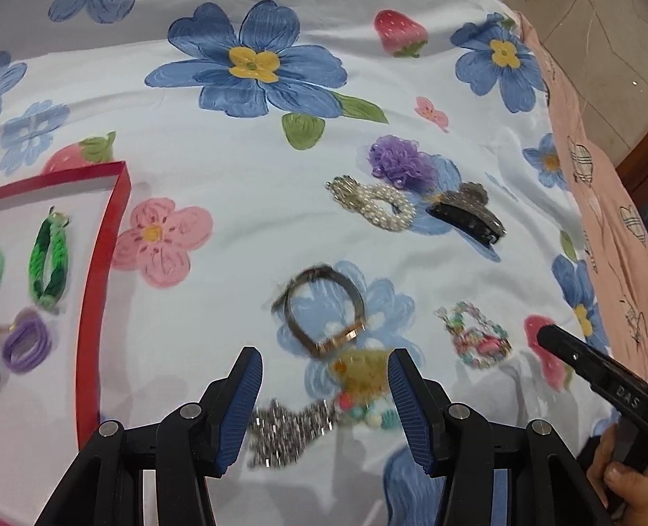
**Depth of the yellow star clip at 360,372 from the viewer (inches)?**
About 6.7 inches

**Could you work out the distance between the point at 532,182 and the white bedsheet at 243,167 (inches)?**
About 20.5 inches

**Does the camera see the red-rimmed box at 100,262 from a shorter distance than the white bedsheet at 243,167? Return a boolean.**
True

**I'd like to know how much farther the point at 454,188 is than the watch at 324,310 from where the camera is. (in inches)**
About 6.1 inches

**What's the range from the camera to the point at 381,268 (inches)?**
About 9.5 inches

**Could you check which is nearer to the camera, the point at 443,126 or the point at 337,464?**
The point at 337,464

